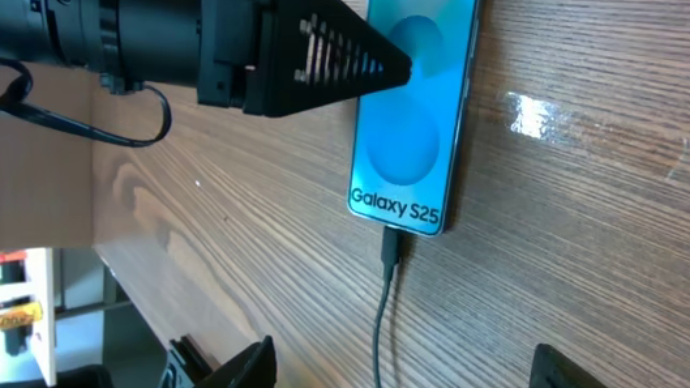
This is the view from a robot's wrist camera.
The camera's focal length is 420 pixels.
Operator: how far do I still have to push forward to be even with the phone
Tell me briefly.
Robot: About 18.0 centimetres, forward only.
Operator: To have my jaws aim straight at the phone, which way in my camera view: up or down? Answer in a sentence.
Robot: I'd say up.
Operator: How far left or right of the fingertips is the phone? Tell me briefly.
Robot: 1.0 centimetres to the right, approximately.
